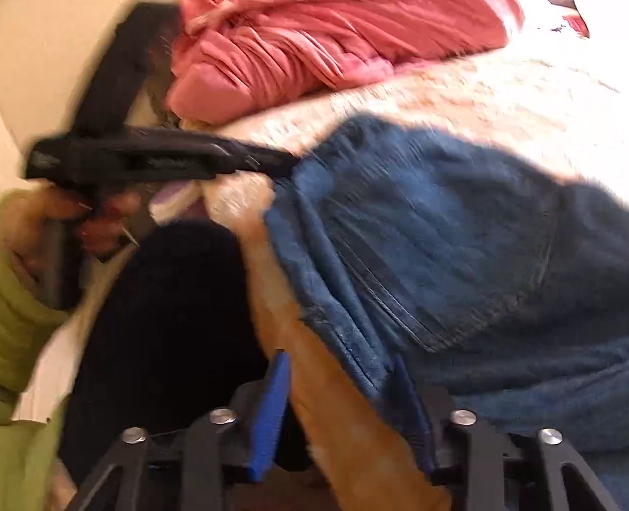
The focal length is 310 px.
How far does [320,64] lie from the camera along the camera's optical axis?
52.6 centimetres

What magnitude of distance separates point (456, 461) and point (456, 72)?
0.656m

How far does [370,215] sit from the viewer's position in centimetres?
15.4

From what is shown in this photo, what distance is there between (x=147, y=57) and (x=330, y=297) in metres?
0.158

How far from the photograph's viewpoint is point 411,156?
166mm

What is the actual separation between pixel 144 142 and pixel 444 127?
291 mm

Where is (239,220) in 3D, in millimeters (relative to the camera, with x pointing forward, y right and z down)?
(290, -73, -35)

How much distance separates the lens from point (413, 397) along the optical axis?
0.081 meters

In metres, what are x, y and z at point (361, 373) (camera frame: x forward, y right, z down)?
(0.110, 0.018, 0.045)

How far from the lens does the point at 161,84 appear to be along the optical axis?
3.434ft

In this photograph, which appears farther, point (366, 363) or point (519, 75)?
point (519, 75)

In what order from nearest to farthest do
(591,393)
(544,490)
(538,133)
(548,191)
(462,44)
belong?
(544,490), (591,393), (548,191), (538,133), (462,44)

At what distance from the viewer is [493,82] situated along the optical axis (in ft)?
1.307

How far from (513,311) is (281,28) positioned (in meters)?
0.689

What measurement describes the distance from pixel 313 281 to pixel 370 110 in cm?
35.2

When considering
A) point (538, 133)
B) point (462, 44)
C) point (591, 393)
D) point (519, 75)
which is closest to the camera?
point (591, 393)

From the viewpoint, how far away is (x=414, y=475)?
0.097 meters

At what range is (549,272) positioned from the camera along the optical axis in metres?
0.102

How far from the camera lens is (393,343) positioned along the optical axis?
121 mm

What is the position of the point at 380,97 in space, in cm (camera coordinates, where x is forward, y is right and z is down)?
(41.6, 9.5, -24.5)

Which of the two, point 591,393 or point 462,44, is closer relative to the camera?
point 591,393

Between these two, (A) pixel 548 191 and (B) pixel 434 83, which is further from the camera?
(B) pixel 434 83

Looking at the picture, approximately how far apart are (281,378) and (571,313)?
0.118 m
